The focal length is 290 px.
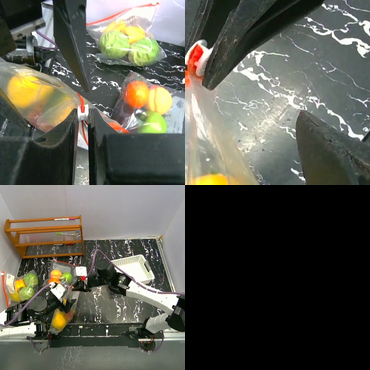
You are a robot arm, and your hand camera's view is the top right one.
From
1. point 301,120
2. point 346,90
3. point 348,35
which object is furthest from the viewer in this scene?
point 348,35

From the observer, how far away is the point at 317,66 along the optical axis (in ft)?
1.51

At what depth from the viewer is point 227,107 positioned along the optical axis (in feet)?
1.39

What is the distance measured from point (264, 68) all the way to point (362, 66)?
14.7 centimetres

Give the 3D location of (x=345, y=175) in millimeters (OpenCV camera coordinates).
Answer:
(19, 24, 89)

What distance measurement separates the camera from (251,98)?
1.418 feet

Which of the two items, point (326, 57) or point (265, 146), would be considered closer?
point (265, 146)

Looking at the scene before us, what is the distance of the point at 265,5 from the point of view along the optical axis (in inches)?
4.27

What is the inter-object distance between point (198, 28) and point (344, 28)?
1.310 ft

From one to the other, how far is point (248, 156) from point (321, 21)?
25.2 centimetres

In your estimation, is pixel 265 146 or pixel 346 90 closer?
pixel 265 146

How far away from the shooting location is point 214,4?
0.12 m

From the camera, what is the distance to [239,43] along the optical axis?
124 millimetres

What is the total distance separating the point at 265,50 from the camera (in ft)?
1.53

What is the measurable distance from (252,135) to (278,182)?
0.07m

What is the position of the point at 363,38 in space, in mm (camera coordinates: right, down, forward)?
(135, -86, 486)

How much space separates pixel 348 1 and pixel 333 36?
0.08 meters

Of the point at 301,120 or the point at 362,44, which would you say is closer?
the point at 301,120

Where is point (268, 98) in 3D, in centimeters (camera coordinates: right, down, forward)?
(-1.5, 0.9, 43.4)

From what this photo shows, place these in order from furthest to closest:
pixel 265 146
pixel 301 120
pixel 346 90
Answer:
pixel 346 90
pixel 265 146
pixel 301 120

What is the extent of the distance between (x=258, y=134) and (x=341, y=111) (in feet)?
0.40

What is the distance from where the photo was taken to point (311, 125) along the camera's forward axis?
0.12 m

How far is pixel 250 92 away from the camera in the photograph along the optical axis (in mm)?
437
